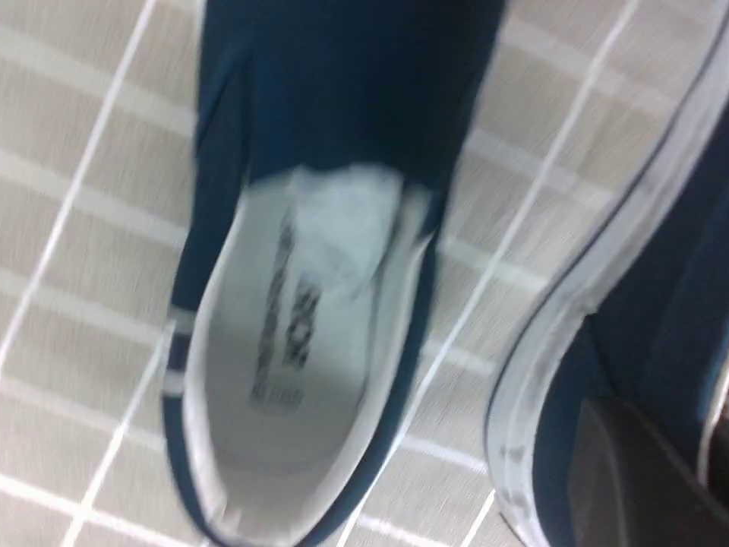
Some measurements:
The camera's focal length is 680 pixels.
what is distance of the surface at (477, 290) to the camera about 10 inches
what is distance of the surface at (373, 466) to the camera about 8 inches
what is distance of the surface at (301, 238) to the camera about 9 inches
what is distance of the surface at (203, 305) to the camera about 7 inches
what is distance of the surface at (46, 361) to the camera about 10 inches
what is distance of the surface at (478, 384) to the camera about 10 inches
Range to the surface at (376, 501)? about 11 inches
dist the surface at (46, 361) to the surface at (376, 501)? about 5 inches
